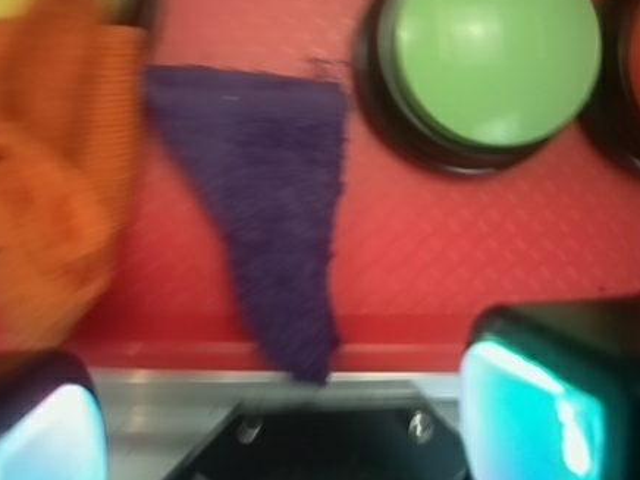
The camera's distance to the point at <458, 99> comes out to 15.7 centimeters.
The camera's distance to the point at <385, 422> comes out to 17.5 centimeters.
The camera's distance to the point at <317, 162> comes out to 17.0 centimeters.
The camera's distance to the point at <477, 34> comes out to 15.4 centimeters.
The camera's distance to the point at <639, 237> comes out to 20.3 centimeters.
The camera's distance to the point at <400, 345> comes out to 18.7 centimeters.
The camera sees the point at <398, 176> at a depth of 19.0 centimeters.
